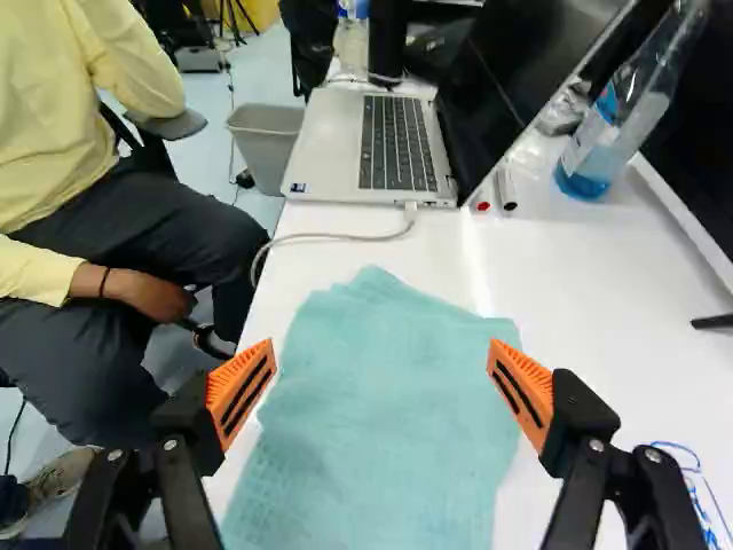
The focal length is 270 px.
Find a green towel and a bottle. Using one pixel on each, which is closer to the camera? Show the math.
Green towel: pixel (384, 425), depth: about 17.9 cm
Bottle: pixel (624, 115), depth: about 30.2 cm
Comparison: 17.9 < 30.2
Closer to the camera: green towel
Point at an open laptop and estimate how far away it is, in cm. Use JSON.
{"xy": [372, 142], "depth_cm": 41.0}
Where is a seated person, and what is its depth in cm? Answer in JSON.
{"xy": [104, 276], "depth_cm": 46.8}
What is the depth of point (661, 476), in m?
0.088
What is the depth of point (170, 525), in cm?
8.0
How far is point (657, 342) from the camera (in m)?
0.261
